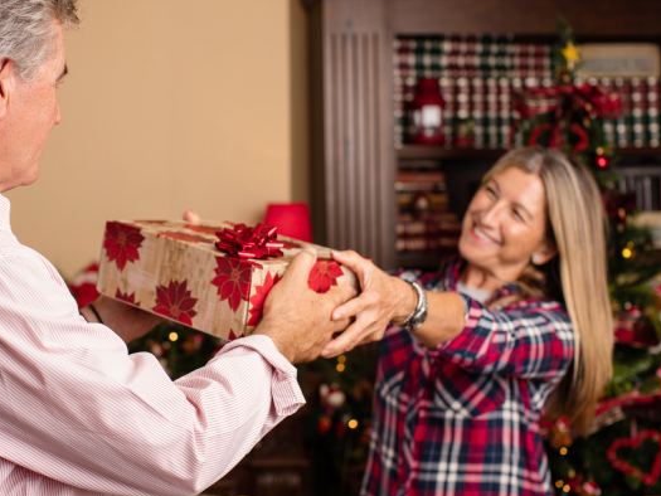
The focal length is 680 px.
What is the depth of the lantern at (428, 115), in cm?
300.6
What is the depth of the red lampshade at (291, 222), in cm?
279.7
